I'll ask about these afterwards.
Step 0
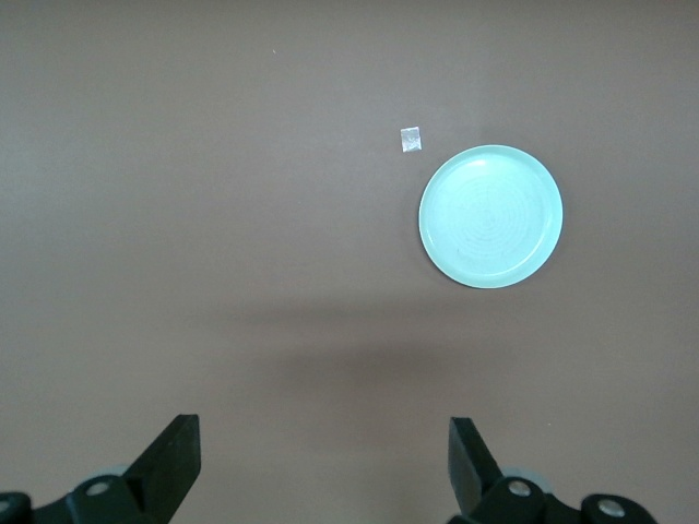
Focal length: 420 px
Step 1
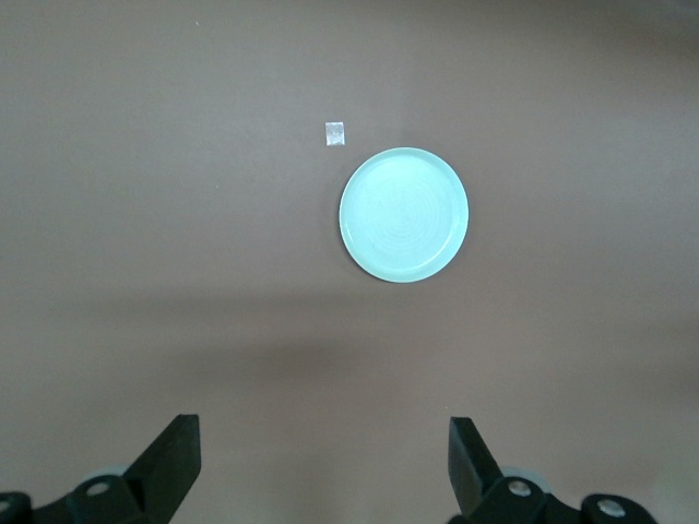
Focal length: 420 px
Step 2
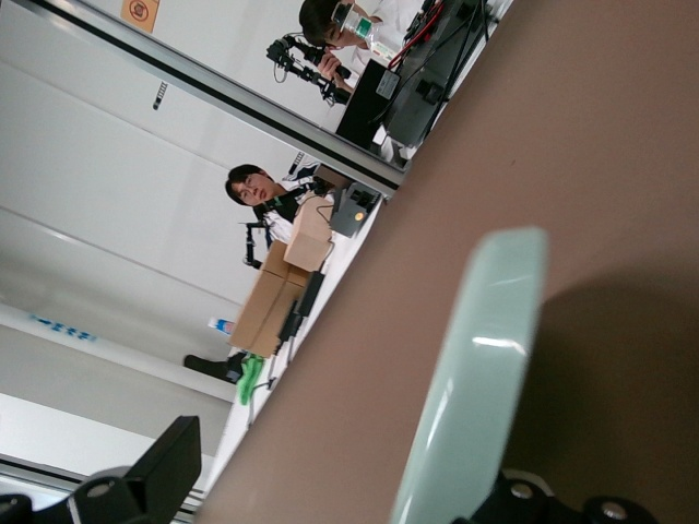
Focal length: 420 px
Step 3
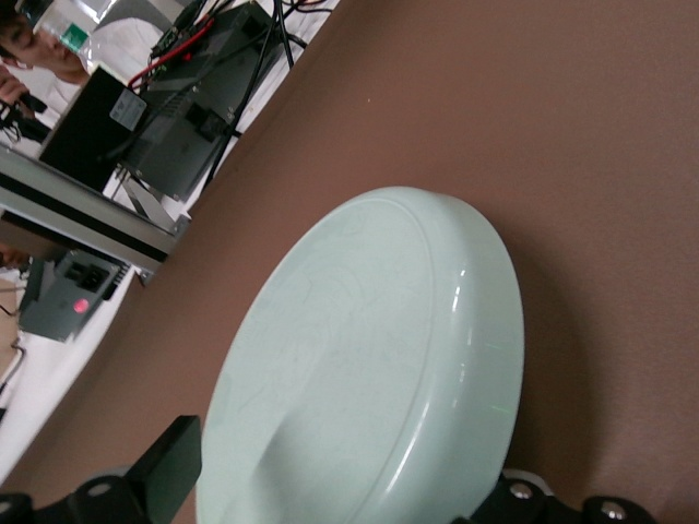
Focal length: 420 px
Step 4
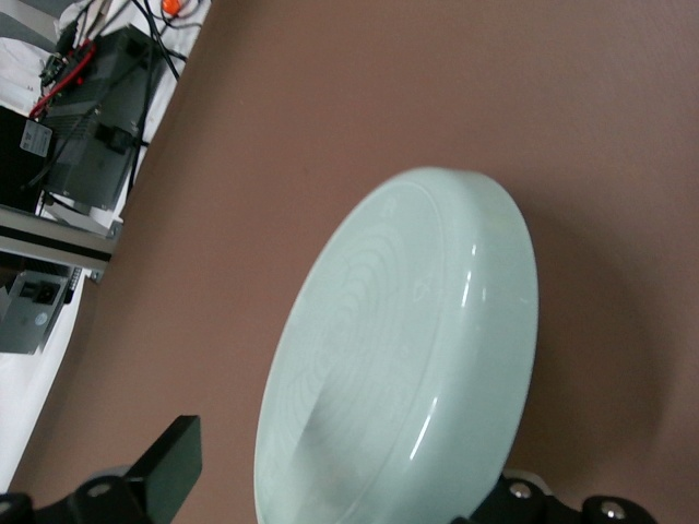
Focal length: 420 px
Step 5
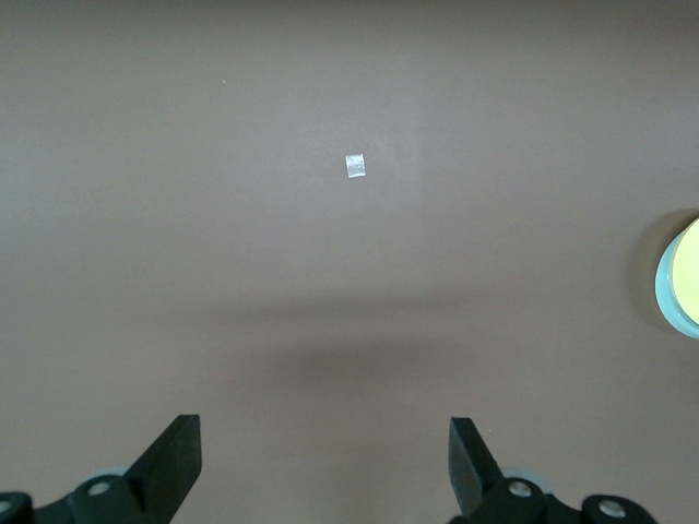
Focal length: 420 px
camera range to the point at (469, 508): 3.5 in
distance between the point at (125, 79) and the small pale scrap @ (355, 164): 13.0 in
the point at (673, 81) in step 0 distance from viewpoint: 20.8 in
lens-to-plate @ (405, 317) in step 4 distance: 4.9 in
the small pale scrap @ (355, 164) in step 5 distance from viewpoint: 22.9 in
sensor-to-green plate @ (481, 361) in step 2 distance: 5.4 in
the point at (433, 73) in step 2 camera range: 25.7 in
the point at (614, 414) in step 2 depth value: 7.2 in
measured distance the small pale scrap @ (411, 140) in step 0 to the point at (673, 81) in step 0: 13.2 in
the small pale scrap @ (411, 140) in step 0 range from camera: 21.7 in
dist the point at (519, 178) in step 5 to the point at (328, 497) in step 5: 21.7 in
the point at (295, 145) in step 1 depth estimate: 21.8 in
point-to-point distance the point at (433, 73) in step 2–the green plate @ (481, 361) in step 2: 24.3 in
